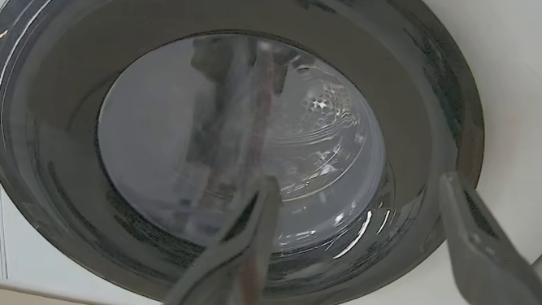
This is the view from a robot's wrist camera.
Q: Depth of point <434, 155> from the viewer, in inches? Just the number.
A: 14.3
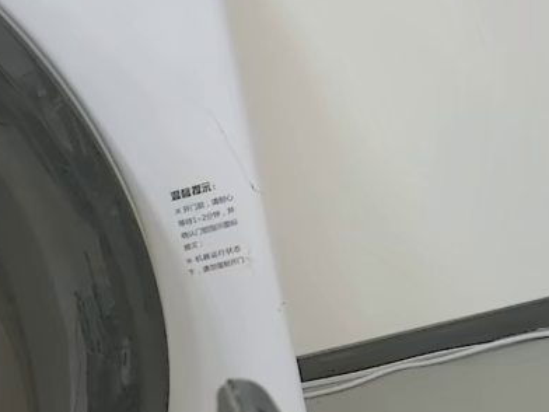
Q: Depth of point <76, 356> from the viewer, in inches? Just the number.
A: 12.0
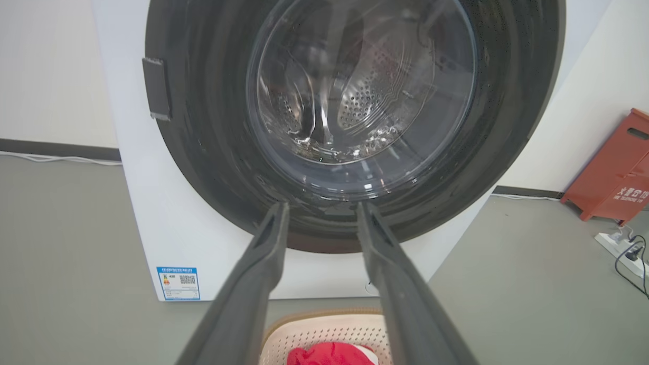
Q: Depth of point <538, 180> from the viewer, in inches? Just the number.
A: 42.7
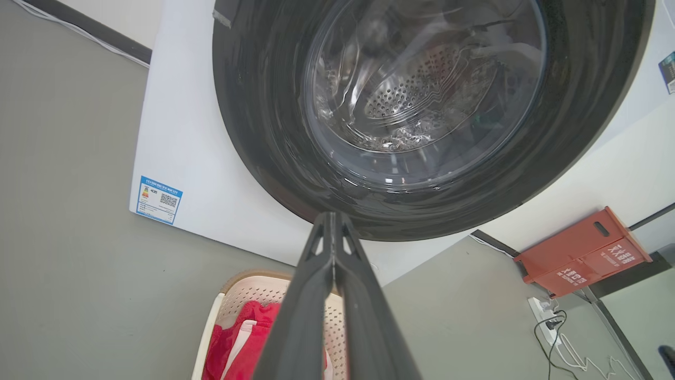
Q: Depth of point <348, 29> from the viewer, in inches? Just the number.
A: 11.3
